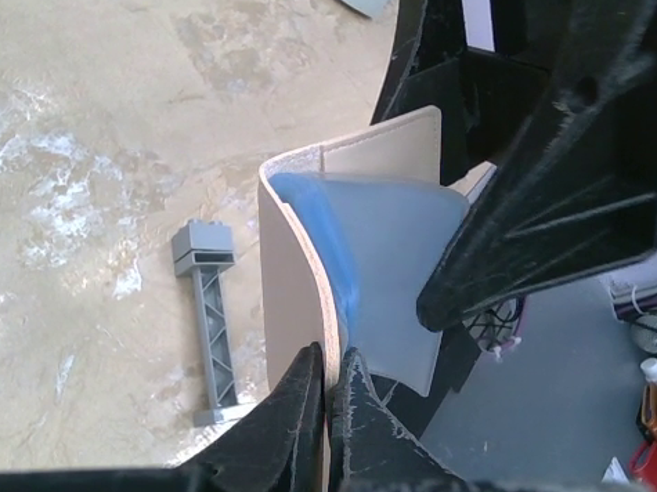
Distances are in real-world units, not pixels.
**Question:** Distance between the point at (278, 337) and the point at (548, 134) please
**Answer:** approximately 10.0 cm

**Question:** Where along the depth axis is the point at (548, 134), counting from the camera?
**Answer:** approximately 14.4 cm

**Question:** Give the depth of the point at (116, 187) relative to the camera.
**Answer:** approximately 38.3 cm

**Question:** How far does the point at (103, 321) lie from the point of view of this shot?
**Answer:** approximately 34.7 cm

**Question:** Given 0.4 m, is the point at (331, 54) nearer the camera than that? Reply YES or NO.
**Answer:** NO

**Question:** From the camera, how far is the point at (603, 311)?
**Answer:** approximately 73.9 cm

